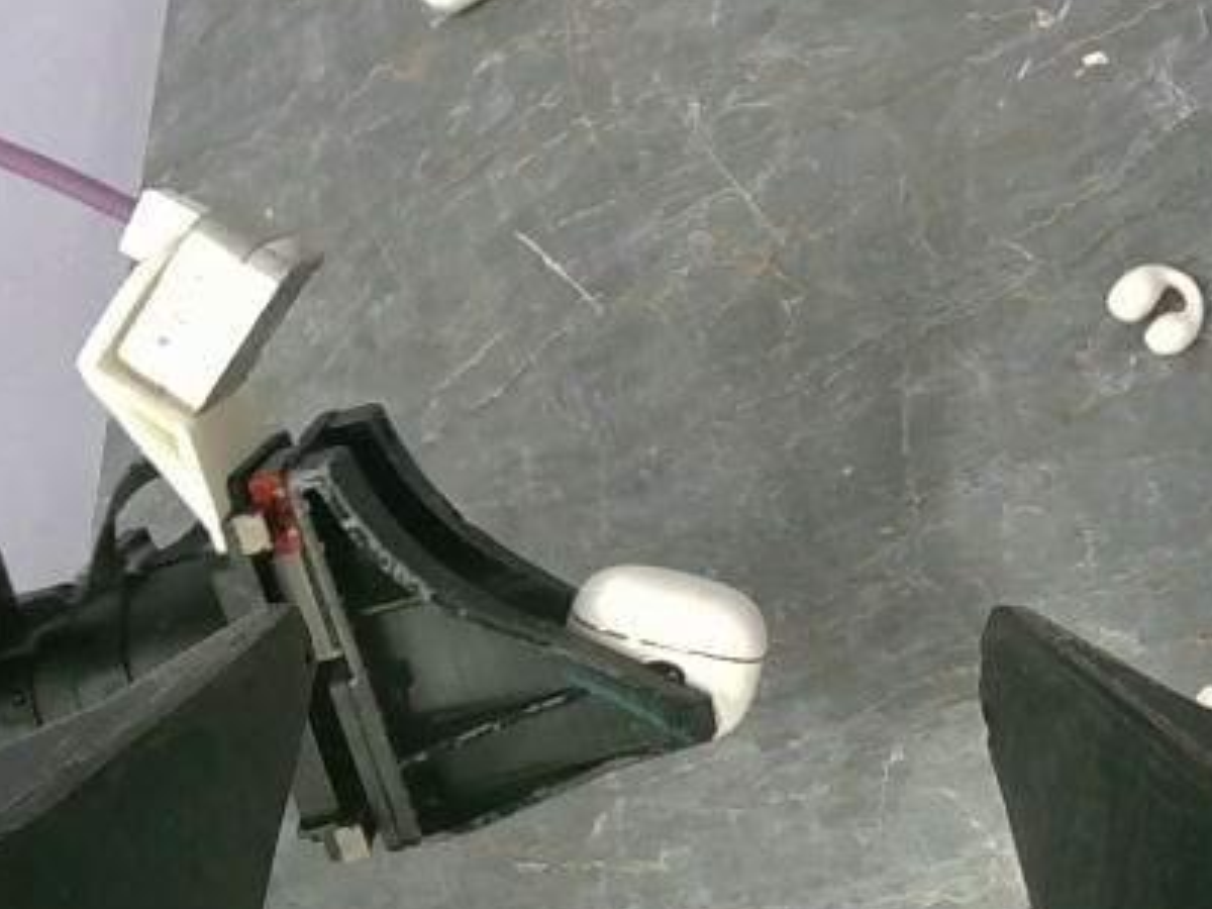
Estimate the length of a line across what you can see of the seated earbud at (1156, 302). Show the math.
True size ≈ 2.7 cm
Endpoints: (1125, 273), (1194, 336)
Apparent size = √((1194 − 1125)² + (336 − 273)²) = 93 px
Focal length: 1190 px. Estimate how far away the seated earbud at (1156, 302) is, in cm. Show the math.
Distance = focal length × true size ÷ apparent size = 1190 × 2.7 ÷ 93 = 34.5 cm
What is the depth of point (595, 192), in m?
0.507
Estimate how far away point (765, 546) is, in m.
0.426
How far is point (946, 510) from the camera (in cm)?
38.6
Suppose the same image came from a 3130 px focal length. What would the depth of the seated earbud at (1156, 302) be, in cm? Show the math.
Distance = focal length × true size ÷ apparent size = 3130 × 2.7 ÷ 93 = 90.9 cm
